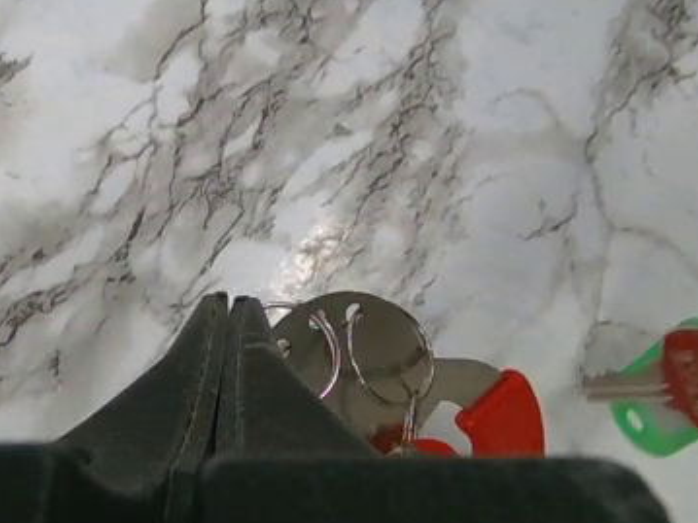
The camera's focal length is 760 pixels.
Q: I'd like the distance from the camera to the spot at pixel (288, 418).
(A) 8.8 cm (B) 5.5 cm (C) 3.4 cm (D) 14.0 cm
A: (A)
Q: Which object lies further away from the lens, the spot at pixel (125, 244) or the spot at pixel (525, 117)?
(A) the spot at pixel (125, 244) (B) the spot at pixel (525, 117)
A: (B)
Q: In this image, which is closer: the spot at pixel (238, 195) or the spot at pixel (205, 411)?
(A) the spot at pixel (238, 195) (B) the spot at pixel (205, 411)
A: (B)
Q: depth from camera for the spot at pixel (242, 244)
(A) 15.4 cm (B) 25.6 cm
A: (B)
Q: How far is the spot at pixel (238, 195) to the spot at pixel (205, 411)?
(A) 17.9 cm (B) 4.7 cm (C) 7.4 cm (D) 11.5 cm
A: (A)
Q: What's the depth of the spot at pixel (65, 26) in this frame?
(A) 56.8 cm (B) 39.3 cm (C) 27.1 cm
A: (C)
